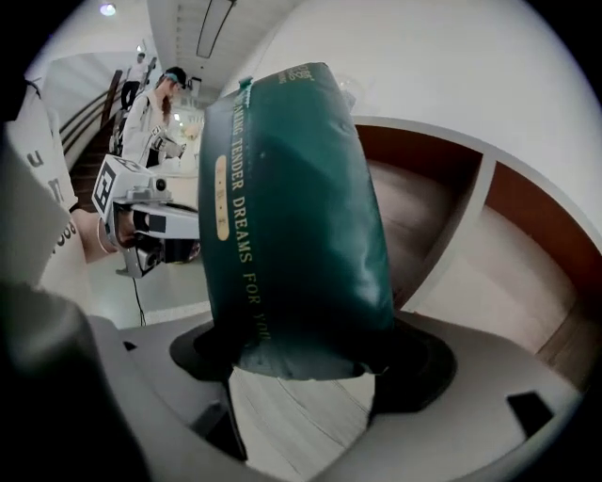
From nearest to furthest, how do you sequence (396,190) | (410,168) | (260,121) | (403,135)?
(260,121) → (403,135) → (410,168) → (396,190)

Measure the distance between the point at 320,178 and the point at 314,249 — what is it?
0.120 feet

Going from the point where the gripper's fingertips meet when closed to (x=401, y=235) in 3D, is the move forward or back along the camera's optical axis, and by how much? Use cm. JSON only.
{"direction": "forward", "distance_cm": 10.6}

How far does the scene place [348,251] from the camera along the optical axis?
70 millimetres

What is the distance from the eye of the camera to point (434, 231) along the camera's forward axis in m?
0.17

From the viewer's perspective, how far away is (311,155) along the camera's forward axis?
68mm

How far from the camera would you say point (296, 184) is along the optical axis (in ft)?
0.23

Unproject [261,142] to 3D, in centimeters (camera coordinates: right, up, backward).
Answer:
(-2.3, 5.5, -7.0)

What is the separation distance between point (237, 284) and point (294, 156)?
0.08m

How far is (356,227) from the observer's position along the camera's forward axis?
0.07m

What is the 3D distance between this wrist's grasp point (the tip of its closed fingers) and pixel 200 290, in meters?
1.14

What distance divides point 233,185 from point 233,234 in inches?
1.08

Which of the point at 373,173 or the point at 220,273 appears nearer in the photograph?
the point at 220,273

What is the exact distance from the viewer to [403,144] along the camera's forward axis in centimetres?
12.0

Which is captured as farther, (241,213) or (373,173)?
(373,173)

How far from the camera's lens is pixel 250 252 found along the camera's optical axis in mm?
74

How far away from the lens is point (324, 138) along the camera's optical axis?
6.7 centimetres

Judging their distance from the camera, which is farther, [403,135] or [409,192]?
[409,192]

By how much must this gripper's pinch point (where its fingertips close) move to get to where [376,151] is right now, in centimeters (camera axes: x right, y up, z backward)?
(12.0, 18.7, -7.4)

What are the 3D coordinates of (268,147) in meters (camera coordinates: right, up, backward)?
(-0.019, 0.051, -0.070)

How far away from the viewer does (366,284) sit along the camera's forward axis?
7.1cm

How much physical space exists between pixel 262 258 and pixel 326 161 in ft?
0.20

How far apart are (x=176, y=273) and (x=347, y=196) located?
1.43 m

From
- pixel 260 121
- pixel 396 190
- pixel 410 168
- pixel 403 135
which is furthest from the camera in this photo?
pixel 396 190

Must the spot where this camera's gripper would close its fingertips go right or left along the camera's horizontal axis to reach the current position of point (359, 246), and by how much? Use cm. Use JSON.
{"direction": "right", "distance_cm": 3.7}

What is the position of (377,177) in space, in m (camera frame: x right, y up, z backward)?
(0.141, 0.116, -0.235)

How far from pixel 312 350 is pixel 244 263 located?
0.07 m
